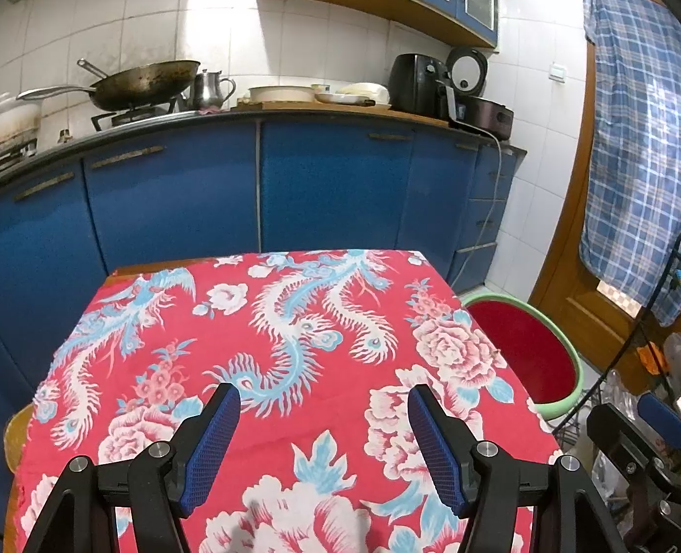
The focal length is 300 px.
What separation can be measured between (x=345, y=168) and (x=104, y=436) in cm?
75.3

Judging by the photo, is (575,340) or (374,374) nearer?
(374,374)

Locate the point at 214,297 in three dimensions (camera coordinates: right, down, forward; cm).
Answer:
(-17.4, 2.6, 39.3)

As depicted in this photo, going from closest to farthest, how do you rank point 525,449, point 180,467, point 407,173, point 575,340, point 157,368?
point 180,467
point 525,449
point 157,368
point 407,173
point 575,340

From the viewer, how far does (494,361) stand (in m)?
0.321

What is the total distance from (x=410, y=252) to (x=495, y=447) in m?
0.501

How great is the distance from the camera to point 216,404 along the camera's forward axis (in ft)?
0.299

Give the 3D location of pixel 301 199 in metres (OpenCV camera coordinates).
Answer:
(-0.094, -0.192, 0.738)

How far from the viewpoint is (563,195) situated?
1084 millimetres

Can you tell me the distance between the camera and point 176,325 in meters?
0.338

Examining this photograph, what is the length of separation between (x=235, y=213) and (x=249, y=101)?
1.418 ft

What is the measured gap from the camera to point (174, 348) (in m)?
0.305

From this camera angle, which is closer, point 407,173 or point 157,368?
point 157,368

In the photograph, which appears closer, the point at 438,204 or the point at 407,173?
the point at 407,173

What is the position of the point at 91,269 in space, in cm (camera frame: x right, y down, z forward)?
(-53.5, -3.2, 49.4)

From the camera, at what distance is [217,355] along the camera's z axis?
30.4 cm

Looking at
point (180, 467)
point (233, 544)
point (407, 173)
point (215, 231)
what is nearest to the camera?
point (180, 467)

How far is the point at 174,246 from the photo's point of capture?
0.603 meters

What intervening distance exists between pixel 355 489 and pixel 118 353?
0.304 meters

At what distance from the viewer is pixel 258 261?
48.2 cm

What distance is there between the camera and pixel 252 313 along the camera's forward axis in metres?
0.370

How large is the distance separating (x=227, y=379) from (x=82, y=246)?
1.625 feet

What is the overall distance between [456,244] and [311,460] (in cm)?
117.4
